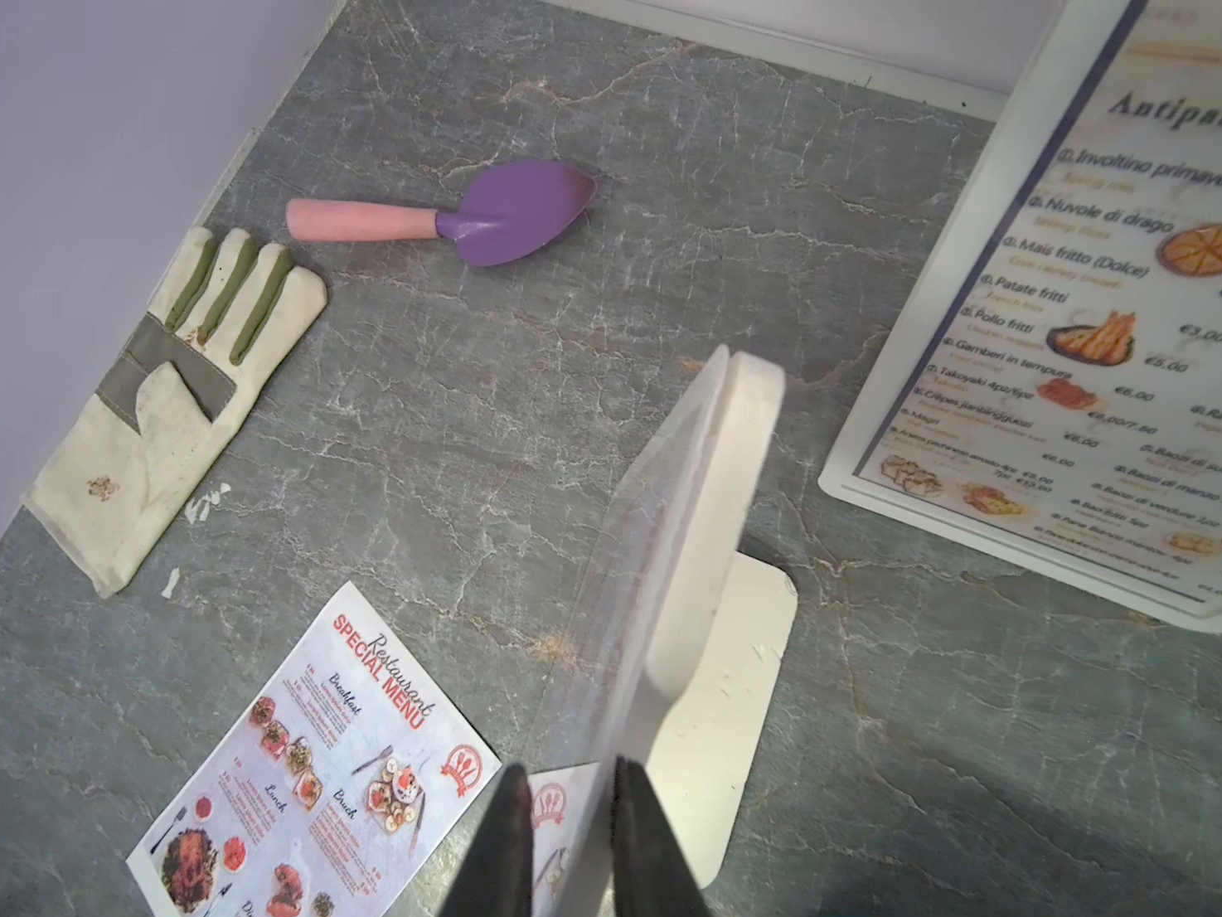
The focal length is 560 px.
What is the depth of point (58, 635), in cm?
39.0
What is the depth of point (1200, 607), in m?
0.23
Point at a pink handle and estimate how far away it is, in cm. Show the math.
Location: (317, 219)
Opposite edges: (287, 220), (435, 220)
Size in pixels = 435 - 287 = 148 px
Real size: about 10.4 cm
Distance from the camera = focal length * real size / size in pixels = 560 * 10.4 / 148 = 39.4 cm
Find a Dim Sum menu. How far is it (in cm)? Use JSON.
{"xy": [1123, 412], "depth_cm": 18.0}
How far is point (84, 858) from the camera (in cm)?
34.6
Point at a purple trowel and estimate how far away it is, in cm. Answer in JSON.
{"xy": [526, 198], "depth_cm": 36.6}
